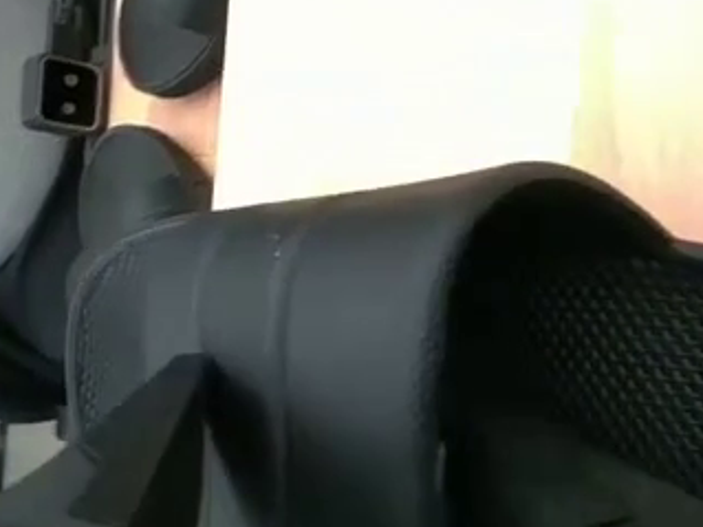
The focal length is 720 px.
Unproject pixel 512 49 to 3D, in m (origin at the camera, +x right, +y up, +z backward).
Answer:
(0.028, 0.038, -0.135)

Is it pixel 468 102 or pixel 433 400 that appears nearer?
pixel 433 400

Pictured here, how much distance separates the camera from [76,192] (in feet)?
2.54

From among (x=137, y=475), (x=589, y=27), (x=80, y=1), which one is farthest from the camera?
(x=80, y=1)

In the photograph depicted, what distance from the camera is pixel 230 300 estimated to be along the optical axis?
0.335ft

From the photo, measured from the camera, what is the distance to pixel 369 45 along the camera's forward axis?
15.3 cm

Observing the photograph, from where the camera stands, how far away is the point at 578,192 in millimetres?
94

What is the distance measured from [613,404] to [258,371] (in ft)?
0.15

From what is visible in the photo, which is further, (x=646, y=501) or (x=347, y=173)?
(x=347, y=173)

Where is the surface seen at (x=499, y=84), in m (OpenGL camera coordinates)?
(0.026, 0.032, -0.136)

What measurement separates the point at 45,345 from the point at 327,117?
726 mm

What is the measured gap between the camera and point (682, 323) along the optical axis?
0.327 feet

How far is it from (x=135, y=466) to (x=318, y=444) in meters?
0.03

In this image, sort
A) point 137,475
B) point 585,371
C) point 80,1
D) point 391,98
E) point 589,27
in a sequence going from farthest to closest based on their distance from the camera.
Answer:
point 80,1, point 391,98, point 589,27, point 585,371, point 137,475

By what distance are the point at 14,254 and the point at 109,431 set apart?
0.81 m

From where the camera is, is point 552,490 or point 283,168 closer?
point 552,490

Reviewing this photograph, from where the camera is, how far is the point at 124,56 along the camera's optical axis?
1.316 feet

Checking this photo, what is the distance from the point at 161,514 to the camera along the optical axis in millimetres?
69

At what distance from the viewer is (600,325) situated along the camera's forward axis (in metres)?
0.10

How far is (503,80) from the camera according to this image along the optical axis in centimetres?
13.5

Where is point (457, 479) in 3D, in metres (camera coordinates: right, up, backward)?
(0.012, -0.025, -0.085)

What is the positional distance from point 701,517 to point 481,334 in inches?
1.60

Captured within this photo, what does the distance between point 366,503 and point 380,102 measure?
0.09 m
